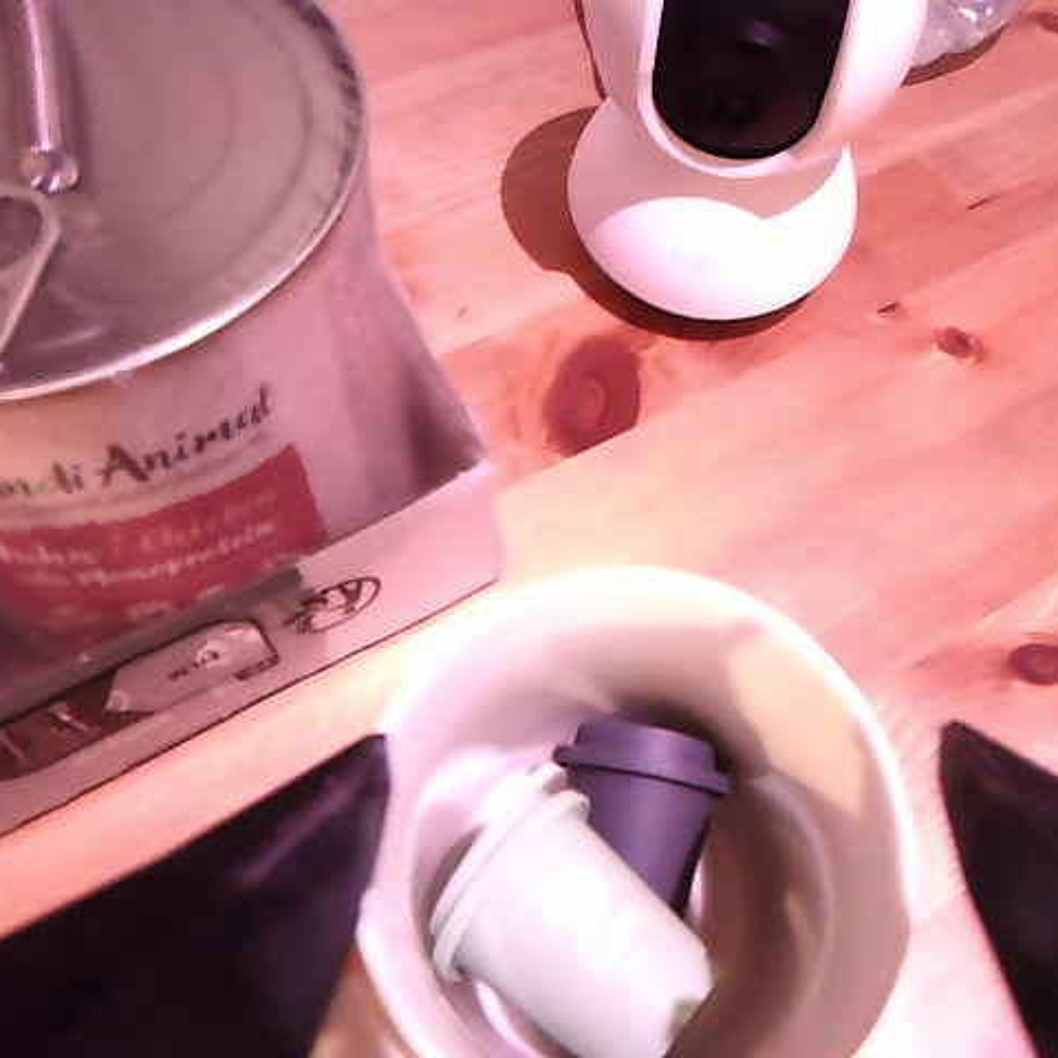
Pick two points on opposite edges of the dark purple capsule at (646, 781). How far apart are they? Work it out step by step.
True size ≈ 3.0 cm
Endpoints: (590, 723), (705, 843)
Apparent size = √((705 − 590)² + (843 − 723)²) = 166 px
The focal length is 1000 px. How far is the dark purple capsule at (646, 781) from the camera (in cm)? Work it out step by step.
Depth = focal length × true size / apparent size = 1000 × 3.0 / 166 = 18.1 cm
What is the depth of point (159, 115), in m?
0.146
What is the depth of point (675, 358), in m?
0.279
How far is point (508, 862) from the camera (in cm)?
15.5
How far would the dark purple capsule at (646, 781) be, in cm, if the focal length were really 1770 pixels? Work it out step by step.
Depth = focal length × true size / apparent size = 1770 × 3.0 / 166 = 32.0 cm
